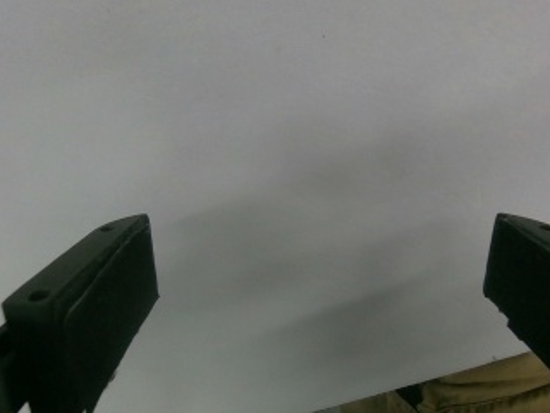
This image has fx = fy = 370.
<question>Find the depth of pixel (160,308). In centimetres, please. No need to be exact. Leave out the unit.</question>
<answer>15</answer>
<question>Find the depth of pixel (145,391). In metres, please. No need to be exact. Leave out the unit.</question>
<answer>0.16</answer>
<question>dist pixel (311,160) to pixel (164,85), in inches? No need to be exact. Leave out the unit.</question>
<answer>2</answer>
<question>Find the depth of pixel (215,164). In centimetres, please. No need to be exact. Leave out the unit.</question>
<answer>14</answer>
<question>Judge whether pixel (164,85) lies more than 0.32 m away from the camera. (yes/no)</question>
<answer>no</answer>
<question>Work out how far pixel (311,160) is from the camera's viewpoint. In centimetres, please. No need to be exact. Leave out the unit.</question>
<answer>14</answer>
